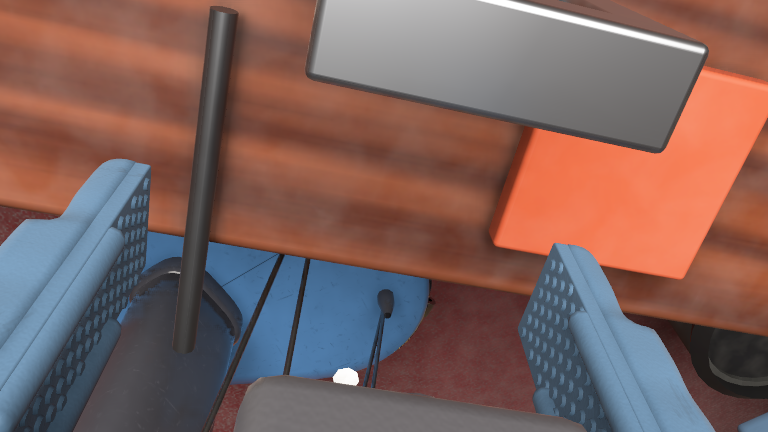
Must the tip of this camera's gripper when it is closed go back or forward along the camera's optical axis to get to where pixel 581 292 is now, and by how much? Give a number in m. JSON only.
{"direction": "back", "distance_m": 0.018}

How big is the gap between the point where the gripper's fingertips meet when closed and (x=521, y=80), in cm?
7.0

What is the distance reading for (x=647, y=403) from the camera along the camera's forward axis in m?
0.11

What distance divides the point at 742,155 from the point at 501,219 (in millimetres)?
154

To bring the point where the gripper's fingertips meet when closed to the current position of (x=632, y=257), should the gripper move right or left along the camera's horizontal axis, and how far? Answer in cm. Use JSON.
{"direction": "right", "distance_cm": 17.5}

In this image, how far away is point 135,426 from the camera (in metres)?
0.72

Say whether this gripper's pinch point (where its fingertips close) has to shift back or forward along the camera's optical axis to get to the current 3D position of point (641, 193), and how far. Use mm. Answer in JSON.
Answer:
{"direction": "forward", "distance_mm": 256}

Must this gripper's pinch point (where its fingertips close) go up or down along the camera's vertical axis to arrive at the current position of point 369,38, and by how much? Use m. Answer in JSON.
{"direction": "up", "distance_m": 0.056}

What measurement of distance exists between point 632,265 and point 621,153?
8.5 cm

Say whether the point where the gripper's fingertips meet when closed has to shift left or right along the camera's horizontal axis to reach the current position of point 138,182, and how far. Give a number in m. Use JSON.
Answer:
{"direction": "left", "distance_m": 0.043}

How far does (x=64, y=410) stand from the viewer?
0.364 feet

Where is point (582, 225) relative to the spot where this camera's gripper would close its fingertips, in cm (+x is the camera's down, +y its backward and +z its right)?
(-0.3, -26.4, 13.8)

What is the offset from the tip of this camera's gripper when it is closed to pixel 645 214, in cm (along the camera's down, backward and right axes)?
(-1.0, -26.3, 17.8)

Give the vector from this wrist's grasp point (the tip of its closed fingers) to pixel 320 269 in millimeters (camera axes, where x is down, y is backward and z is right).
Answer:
(76, -869, -92)

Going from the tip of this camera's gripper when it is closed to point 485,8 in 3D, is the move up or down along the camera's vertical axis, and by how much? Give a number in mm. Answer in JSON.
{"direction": "up", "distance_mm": 64}

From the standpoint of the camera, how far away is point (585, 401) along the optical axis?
0.412ft

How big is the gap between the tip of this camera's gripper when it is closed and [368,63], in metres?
0.05

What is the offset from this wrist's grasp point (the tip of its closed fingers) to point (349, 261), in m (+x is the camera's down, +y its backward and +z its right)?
(0.023, -0.294, -0.016)

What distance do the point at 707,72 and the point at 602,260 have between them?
5.27 inches

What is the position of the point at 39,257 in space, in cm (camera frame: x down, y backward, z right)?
(0.7, -10.8, -5.7)
